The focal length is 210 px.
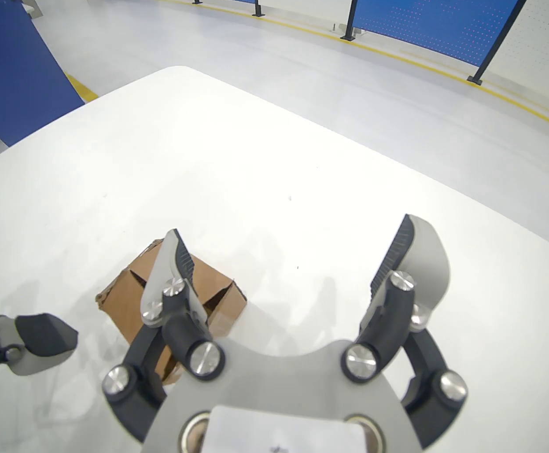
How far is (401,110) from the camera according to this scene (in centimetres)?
160.8

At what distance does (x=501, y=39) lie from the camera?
1531mm

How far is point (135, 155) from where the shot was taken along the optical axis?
1.188 feet

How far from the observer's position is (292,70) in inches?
76.25

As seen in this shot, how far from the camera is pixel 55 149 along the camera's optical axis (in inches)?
14.52

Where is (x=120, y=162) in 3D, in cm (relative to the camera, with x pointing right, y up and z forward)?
(-26.3, 11.0, 35.2)

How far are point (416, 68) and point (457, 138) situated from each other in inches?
47.15

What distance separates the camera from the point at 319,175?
34.3 centimetres

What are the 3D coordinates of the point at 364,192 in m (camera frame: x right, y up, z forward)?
(0.145, 0.054, 0.327)

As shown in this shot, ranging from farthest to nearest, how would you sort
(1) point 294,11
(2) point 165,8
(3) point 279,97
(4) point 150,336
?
(2) point 165,8
(1) point 294,11
(3) point 279,97
(4) point 150,336

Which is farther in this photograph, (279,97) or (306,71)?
(306,71)

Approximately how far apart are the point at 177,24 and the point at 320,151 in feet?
12.25

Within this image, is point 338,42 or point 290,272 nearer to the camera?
point 290,272

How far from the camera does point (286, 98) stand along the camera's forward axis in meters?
1.67

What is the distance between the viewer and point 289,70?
1.94m

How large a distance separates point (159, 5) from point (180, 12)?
2.353ft

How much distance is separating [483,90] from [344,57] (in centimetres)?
140.8
